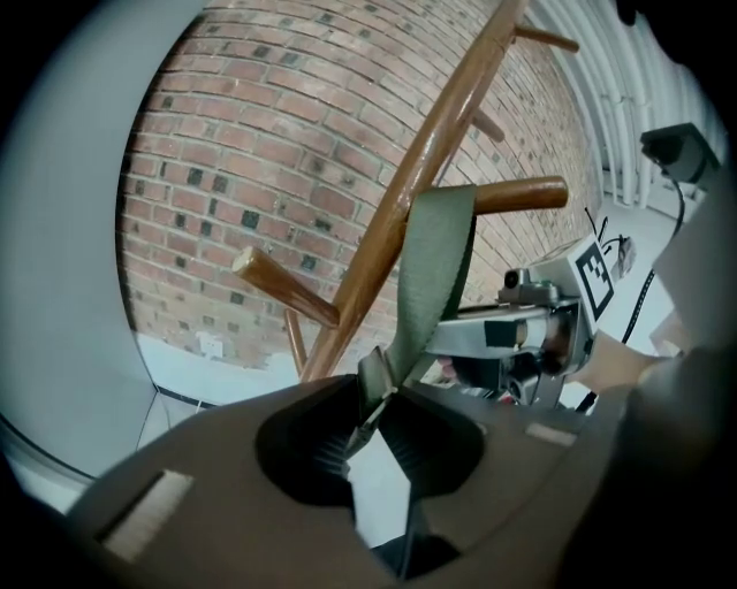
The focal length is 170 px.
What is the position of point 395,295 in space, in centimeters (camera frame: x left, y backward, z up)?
(-10.3, -59.4, -0.8)

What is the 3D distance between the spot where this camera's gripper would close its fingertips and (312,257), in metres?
0.40

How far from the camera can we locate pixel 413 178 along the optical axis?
0.10 metres

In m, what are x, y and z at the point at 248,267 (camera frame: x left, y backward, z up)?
(0.053, -0.070, 0.012)

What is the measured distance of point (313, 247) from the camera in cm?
43.8

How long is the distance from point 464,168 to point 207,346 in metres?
1.05

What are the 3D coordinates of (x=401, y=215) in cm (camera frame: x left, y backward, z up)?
(-2.4, -11.1, 5.3)

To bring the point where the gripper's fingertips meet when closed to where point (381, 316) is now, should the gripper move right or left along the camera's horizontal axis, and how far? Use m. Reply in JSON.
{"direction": "right", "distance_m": 0.051}

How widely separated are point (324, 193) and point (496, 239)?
65.1 centimetres

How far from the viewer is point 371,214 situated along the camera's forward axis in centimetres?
43.3

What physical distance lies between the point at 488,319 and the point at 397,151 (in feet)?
1.49

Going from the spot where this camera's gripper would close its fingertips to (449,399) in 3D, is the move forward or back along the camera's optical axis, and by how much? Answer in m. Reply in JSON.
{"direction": "back", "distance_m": 0.047}

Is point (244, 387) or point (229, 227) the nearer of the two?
point (229, 227)

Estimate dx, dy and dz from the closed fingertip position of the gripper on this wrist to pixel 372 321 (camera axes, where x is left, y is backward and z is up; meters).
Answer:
(-0.017, -0.519, -0.053)

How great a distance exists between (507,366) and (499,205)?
0.15 meters

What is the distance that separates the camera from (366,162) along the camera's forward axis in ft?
1.19

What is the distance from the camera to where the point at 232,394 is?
2.092 ft

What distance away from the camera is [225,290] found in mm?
422

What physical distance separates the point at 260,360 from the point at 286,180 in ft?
2.02

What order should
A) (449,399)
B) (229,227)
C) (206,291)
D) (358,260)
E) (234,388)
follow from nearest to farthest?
(449,399), (358,260), (229,227), (206,291), (234,388)

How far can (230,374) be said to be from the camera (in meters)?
0.58

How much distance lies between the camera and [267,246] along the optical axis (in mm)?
403

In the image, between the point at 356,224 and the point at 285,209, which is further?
the point at 356,224

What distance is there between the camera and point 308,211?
0.39 meters

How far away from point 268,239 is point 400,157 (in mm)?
394

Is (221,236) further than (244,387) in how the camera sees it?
No

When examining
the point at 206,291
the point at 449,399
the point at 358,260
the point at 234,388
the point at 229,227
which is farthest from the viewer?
the point at 234,388
